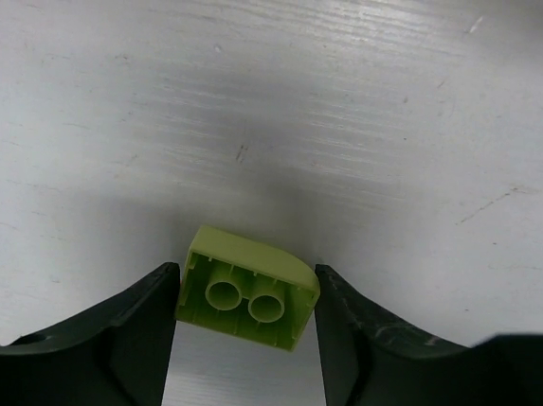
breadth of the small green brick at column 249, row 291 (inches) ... 1.8
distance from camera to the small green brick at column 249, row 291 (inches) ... 5.2
